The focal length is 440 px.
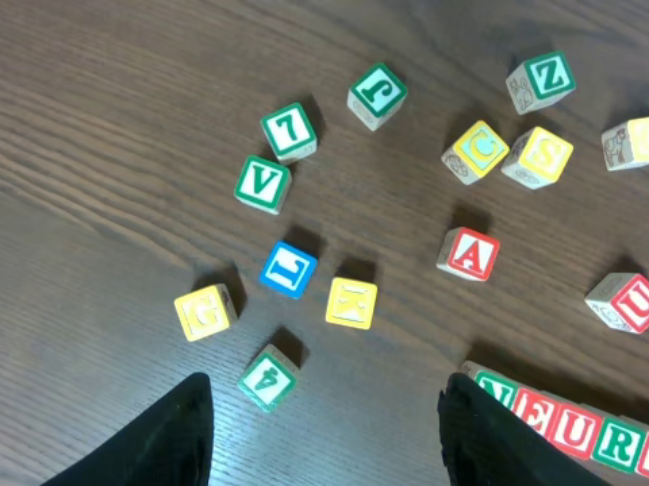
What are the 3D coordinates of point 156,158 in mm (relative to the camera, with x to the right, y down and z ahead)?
(-126, -63, 328)

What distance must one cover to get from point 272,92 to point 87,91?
141mm

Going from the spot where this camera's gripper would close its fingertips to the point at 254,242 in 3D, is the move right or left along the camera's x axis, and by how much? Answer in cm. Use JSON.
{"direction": "left", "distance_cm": 5.0}

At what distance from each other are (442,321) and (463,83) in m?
0.181

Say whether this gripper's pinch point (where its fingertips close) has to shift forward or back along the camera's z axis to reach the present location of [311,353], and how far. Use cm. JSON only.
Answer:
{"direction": "forward", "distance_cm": 22.6}

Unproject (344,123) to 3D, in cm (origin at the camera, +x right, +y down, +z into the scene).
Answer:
(1.5, -9.0, 33.0)

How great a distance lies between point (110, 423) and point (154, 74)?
0.856 ft

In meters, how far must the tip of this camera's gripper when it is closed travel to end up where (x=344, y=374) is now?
0.234

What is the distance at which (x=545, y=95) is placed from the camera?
0.301 metres

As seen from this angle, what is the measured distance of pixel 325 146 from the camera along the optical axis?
1.080 feet

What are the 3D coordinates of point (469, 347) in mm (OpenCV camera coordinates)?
(107, 77, 322)

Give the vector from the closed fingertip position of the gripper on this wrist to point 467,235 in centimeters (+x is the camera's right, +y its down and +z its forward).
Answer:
(9.7, -3.9, 20.1)

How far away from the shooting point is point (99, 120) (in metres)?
0.329

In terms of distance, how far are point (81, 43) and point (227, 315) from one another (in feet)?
0.779

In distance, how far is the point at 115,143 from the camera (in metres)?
0.328

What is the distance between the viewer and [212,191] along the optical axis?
1.071ft

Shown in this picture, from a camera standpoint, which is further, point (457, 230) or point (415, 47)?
point (415, 47)

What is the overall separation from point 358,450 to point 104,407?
18.8 cm

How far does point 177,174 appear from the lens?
327 mm

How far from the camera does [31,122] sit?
1.077ft

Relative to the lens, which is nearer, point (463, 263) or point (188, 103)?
point (463, 263)

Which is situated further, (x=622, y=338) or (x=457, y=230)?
(x=622, y=338)

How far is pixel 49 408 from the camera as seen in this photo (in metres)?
0.317

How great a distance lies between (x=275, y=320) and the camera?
322mm

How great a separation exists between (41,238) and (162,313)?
0.108 meters
